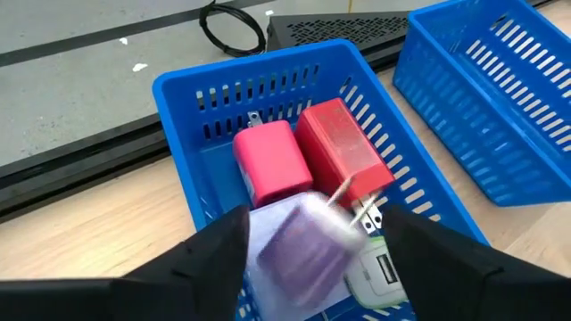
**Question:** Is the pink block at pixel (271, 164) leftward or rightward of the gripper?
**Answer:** left

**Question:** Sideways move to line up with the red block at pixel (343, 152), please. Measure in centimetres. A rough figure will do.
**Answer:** right by 2 cm

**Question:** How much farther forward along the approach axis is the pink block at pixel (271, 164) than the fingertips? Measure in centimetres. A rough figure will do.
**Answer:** 4 cm

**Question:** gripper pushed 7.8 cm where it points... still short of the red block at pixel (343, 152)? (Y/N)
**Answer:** N

